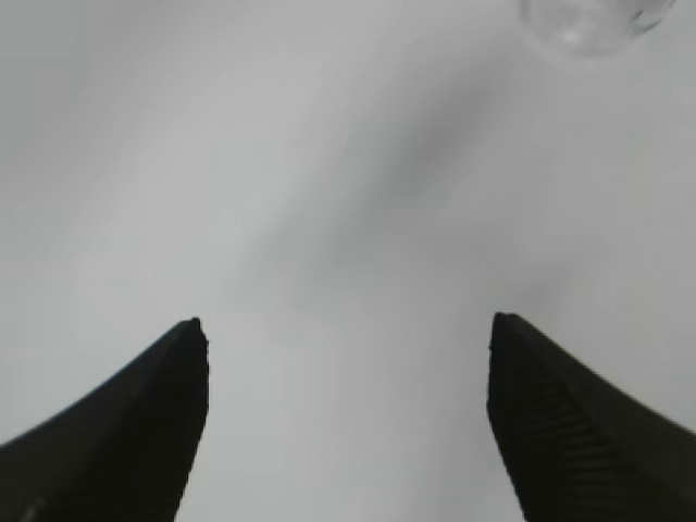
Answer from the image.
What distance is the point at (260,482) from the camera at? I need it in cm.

roughly 24.7 cm

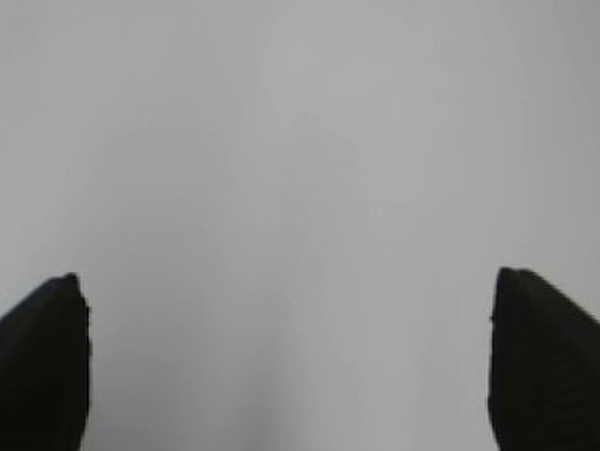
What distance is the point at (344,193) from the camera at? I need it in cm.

roughly 41.4 cm

